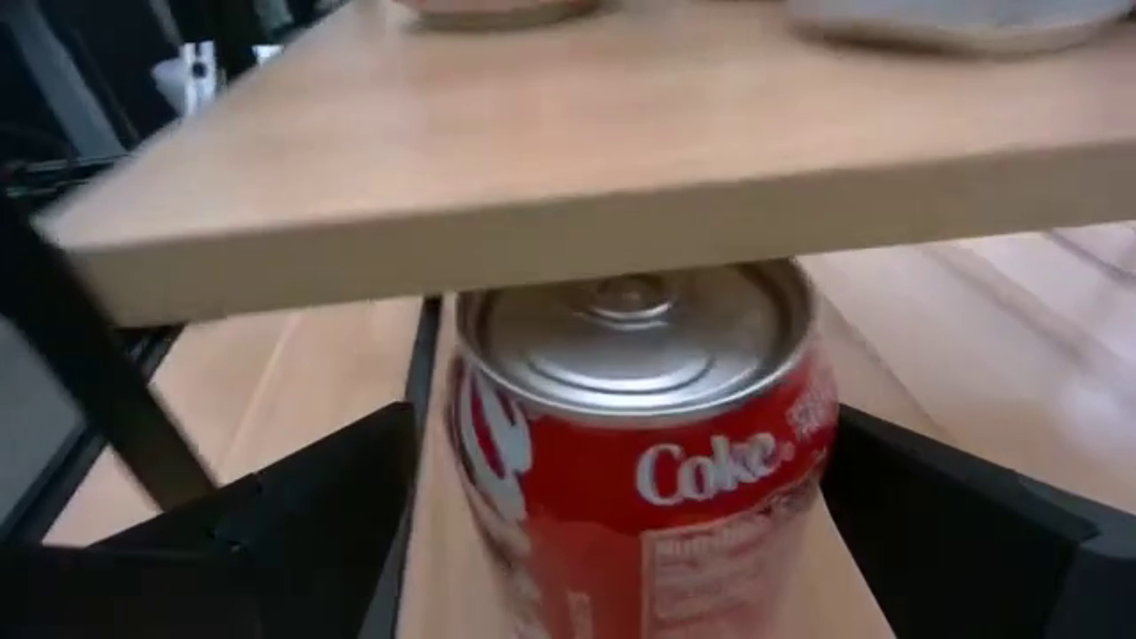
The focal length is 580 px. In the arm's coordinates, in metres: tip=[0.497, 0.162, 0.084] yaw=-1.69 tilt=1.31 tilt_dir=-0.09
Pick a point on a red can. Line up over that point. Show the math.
Red can: at (631, 453)
Spot straight below the gripper: (617, 419)
Offset right in the picture ~ 0.000 m
Offset up in the picture ~ -0.028 m
Picture right, in the arm's axes = (cos(yaw), sin(yaw)) = (cos(-1.69), sin(-1.69)) = (-0.119, -0.993)
Picture up, in the arm's axes = (-sin(yaw), cos(yaw)) = (0.993, -0.119)
Move = offset right * picture right + offset up * picture up = 0.000 * (-0.119, -0.993) + (-0.028) * (0.993, -0.119) = (-0.028, 0.003) m
New position = tip + move = (0.497, 0.162) + (-0.028, 0.003) = (0.469, 0.165) m
Length of the move = sqrt((-0.028)**2 + 0.003**2) = 0.028 m
Lined up before the move (within 0.02 m)? 0.028 >= 0.02, so no
